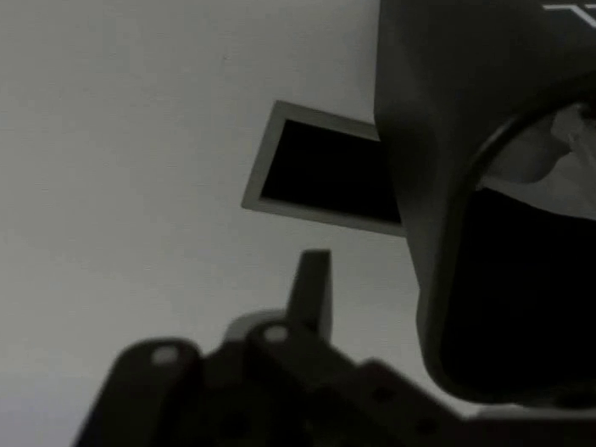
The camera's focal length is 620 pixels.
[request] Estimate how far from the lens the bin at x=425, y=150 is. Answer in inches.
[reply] Roughly 8.0 inches.
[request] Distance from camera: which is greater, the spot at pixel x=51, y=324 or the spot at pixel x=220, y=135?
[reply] The spot at pixel x=51, y=324 is farther.
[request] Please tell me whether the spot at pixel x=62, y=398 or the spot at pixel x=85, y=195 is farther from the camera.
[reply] Farther: the spot at pixel x=62, y=398
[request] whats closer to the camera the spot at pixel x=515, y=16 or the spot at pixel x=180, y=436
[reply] The closer one is the spot at pixel x=180, y=436.
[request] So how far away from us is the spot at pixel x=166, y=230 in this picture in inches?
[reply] Maybe 14.3 inches.
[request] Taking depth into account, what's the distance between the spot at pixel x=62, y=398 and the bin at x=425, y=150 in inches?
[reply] Somewhere around 13.2 inches.
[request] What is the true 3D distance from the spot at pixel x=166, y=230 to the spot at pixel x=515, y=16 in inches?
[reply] Somewhere around 9.4 inches.
